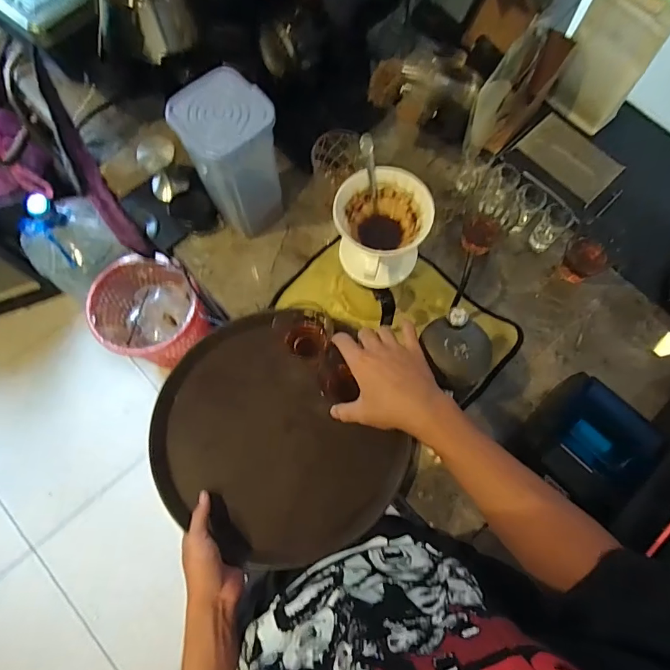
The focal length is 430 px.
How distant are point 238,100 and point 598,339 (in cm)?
60.7

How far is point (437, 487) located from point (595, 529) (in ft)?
0.819

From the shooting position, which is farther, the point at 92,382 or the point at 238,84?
the point at 92,382

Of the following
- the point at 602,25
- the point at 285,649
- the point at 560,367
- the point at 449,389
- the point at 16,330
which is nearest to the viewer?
the point at 285,649

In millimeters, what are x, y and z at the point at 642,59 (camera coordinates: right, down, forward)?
(472, -417, 666)

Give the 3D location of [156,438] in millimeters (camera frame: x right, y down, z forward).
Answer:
(-238, 141, 579)

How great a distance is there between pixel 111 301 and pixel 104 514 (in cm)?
69.6

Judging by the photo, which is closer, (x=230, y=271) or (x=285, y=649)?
(x=285, y=649)

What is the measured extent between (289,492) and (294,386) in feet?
0.466

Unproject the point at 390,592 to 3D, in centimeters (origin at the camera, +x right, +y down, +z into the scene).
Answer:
(4.6, 21.6, 33.9)

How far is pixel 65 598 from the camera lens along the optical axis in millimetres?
1354

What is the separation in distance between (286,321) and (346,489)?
243mm

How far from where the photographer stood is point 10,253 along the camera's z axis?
154.0cm

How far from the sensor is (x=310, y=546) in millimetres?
548

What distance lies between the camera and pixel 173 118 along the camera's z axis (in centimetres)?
56.0

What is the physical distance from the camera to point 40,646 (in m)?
1.327

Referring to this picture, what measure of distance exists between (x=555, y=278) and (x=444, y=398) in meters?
0.397

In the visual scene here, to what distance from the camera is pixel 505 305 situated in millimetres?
659

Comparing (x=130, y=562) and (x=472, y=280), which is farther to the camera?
(x=130, y=562)

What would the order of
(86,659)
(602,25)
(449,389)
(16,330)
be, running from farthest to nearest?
1. (16,330)
2. (86,659)
3. (602,25)
4. (449,389)

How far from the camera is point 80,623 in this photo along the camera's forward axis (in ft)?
4.364

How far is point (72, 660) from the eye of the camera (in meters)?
1.313

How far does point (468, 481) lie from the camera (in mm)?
385
